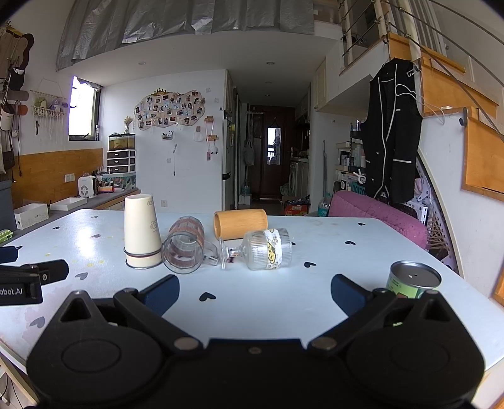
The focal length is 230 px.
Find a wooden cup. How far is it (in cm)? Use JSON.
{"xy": [241, 223], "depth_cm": 53.9}
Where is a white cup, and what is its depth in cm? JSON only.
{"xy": [141, 232], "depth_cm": 38.7}
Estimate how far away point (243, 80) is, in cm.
267.8
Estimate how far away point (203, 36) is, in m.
1.442
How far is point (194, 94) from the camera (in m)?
2.369
